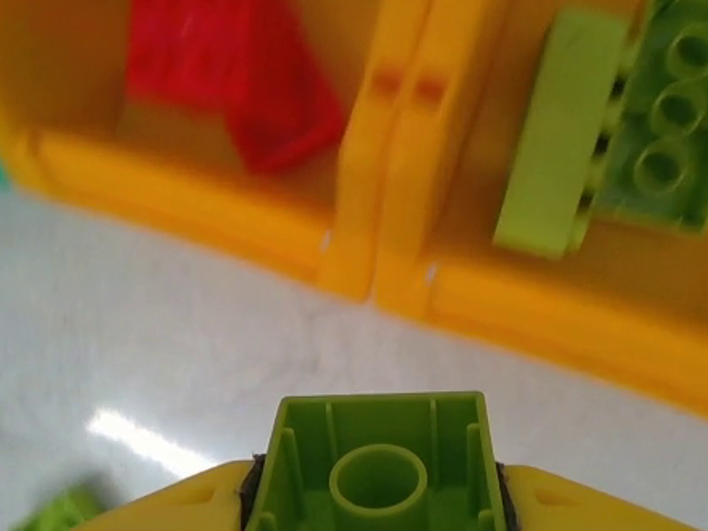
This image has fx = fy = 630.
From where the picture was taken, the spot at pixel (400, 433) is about 9.3 cm away.
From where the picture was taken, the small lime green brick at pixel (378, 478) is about 8.8 cm away.
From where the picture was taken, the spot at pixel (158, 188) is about 18.2 cm away.
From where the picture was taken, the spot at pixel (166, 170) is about 18.1 cm away.
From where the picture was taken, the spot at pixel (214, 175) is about 18.5 cm away.
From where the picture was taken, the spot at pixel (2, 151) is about 18.7 cm away.
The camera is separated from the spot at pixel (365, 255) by 16.2 cm.
